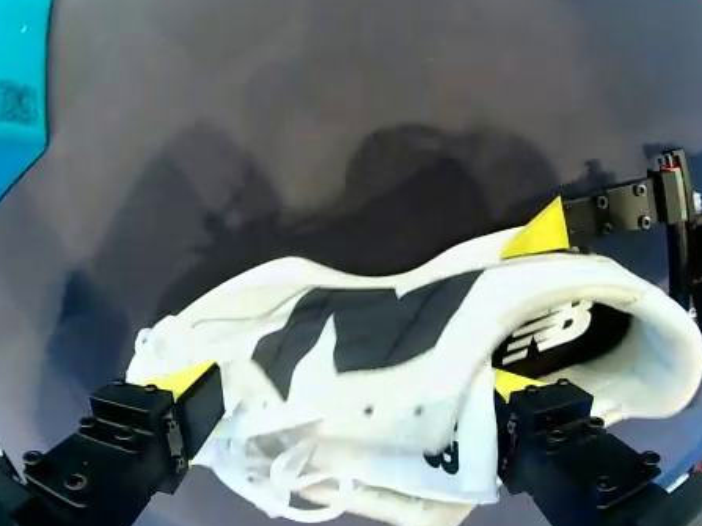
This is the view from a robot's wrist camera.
Is pixel [288, 267] farther from the camera than pixel [340, 313]? Answer: Yes
What's the range from the camera to pixel [189, 118]? Answer: 0.171 meters
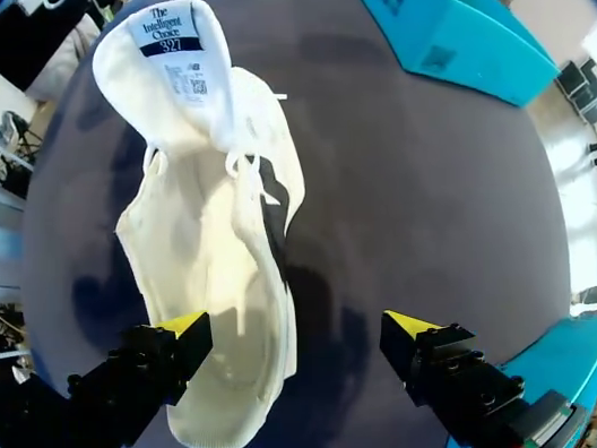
Is pixel [479, 152] farther from the camera than pixel [175, 349]? Answer: Yes
What's the range from the camera to pixel [120, 186]? Answer: 0.211 meters
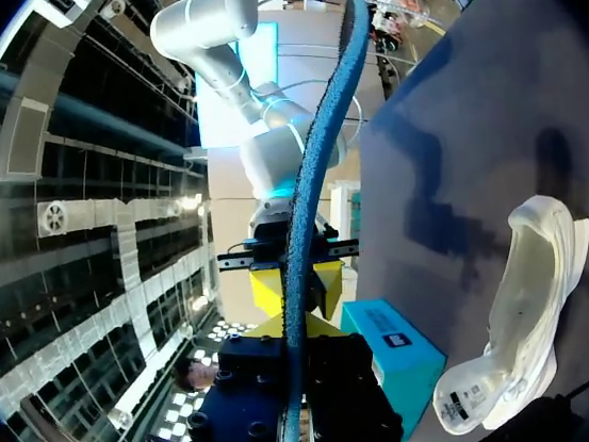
Is pixel [250, 291] farther from the camera than pixel [121, 255]? Answer: No
What's the range from the camera to pixel [243, 225]? Answer: 2.191 meters
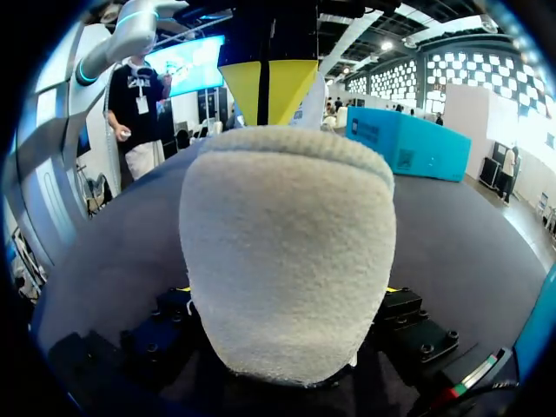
Is pixel [197, 185] farther from the camera than pixel [133, 191]? Answer: No
What's the range from the camera to pixel [180, 100]? Answer: 2.756 meters
